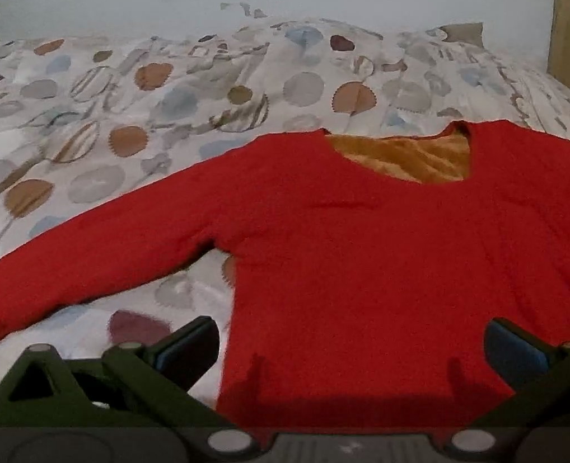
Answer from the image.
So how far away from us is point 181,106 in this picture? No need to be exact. It's about 54 centimeters away.
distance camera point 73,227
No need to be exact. The camera is 36 centimeters from point 73,227.
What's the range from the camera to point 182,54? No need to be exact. About 59 centimeters.
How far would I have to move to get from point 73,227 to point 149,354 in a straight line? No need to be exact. It comes to 31 centimeters.
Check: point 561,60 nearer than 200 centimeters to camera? yes
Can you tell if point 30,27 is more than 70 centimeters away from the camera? yes
